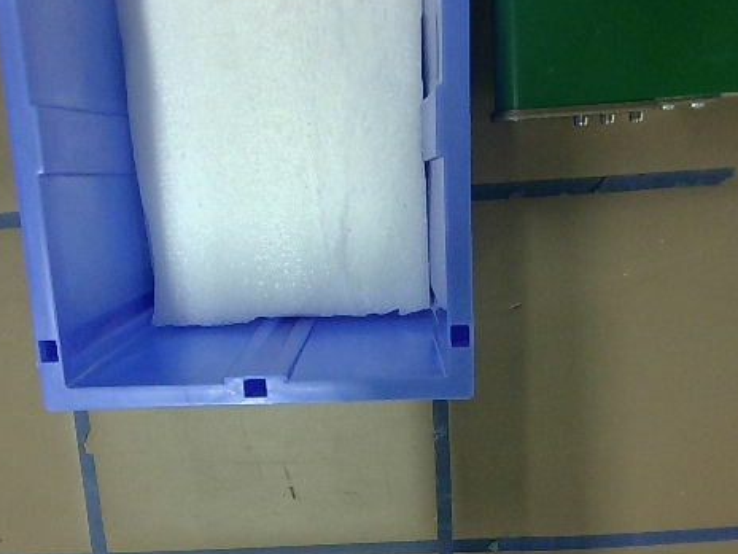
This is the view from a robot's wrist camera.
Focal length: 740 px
Estimate, in the real 3D scene, the distance from pixel x=538, y=429 to pixel x=228, y=298. (Unit: centimetres) ~21.6 centimetres
From the camera's point of view, how much farther is pixel x=463, y=534 than pixel x=436, y=277 in centimetres? ~10.8 centimetres
What's the distance to pixel x=673, y=218 from the camera position in centimetres? ~45.5 centimetres
